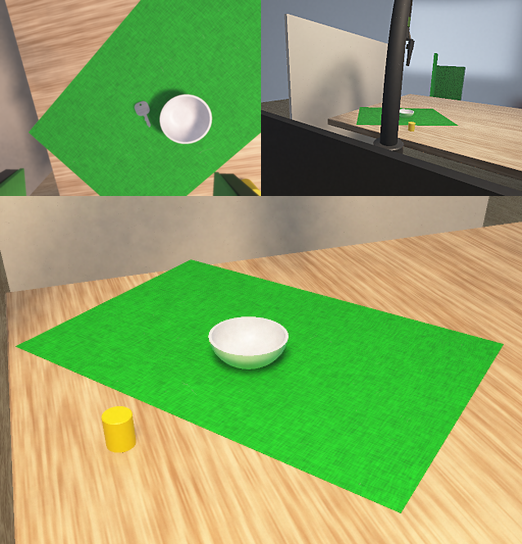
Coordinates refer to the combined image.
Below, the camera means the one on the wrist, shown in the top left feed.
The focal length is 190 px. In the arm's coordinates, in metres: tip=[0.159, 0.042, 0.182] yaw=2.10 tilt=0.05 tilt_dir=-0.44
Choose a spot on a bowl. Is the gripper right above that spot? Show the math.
Bowl: pixel (185, 119)
Going straight down, the gripper lands at: (139, 98)
Error right in the image ~ 0.082 m
Error up in the image ~ -0.035 m
Image right, in the arm's axes = (cos(yaw), sin(yaw)) = (cos(2.10), sin(2.10)) = (-0.505, 0.863)
Image up, in the arm's axes = (-sin(yaw), cos(yaw)) = (-0.863, -0.505)
Move = error right * image right + error up * image up = 0.082 * (-0.505, 0.863) + (-0.035) * (-0.863, -0.505) = (-0.011, 0.088) m
New position = tip + move = (0.159, 0.042) + (-0.011, 0.088) = (0.148, 0.130) m
Length of the move = sqrt((-0.011)**2 + 0.088**2) = 0.089 m
Lined up (within 0.02 m)? 0.089 >= 0.02, so no
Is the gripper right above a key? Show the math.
Key: pixel (143, 110)
Going straight down, the gripper lands at: (139, 98)
Error right in the image ~ 0.007 m
Error up in the image ~ -0.022 m
Image right, in the arm's axes = (cos(yaw), sin(yaw)) = (cos(2.10), sin(2.10)) = (-0.505, 0.863)
Image up, in the arm's axes = (-sin(yaw), cos(yaw)) = (-0.863, -0.505)
Move = error right * image right + error up * image up = 0.007 * (-0.505, 0.863) + (-0.022) * (-0.863, -0.505) = (0.015, 0.017) m
New position = tip + move = (0.159, 0.042) + (0.015, 0.017) = (0.174, 0.059) m
Length of the move = sqrt(0.015**2 + 0.017**2) = 0.023 m
Lined up (within 0.02 m)? 0.023 >= 0.02, so no
